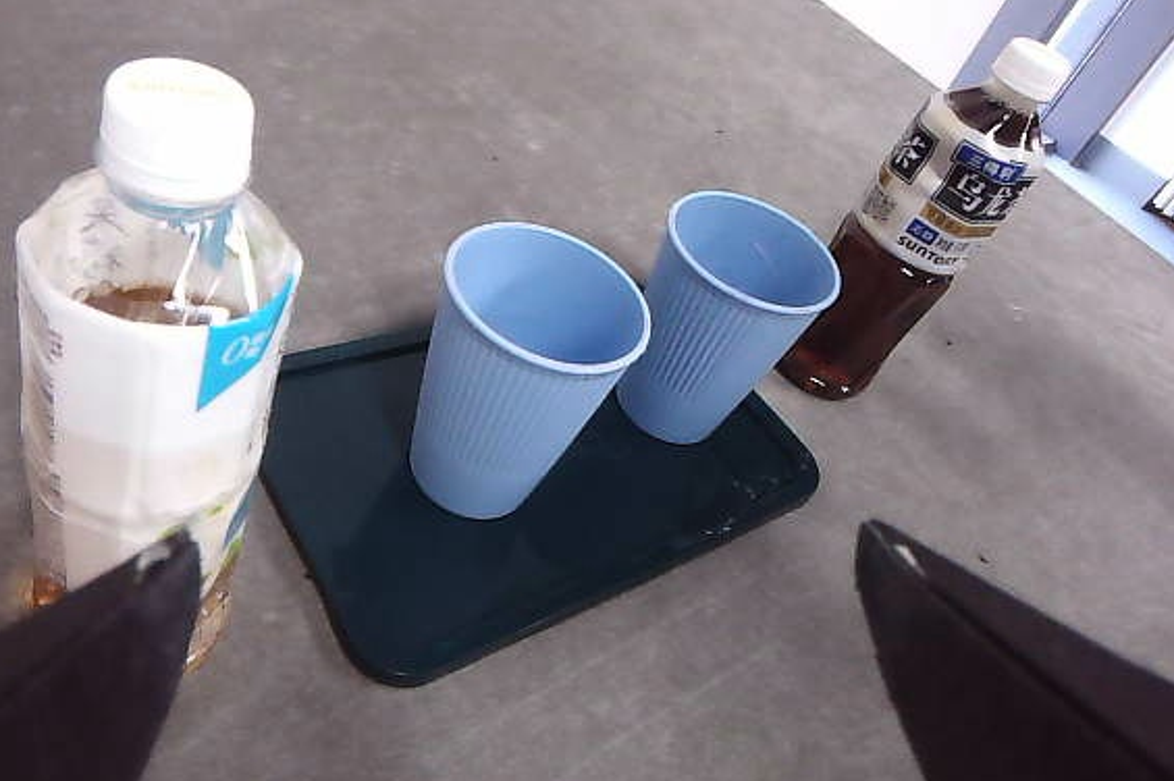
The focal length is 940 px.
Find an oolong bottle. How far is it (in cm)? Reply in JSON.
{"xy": [931, 233], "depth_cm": 45.8}
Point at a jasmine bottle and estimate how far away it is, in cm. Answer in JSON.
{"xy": [152, 349], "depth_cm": 20.6}
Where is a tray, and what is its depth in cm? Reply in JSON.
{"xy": [682, 493], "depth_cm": 45.3}
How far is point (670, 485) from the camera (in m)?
0.454
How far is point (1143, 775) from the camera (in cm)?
7.1
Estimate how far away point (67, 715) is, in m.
0.094
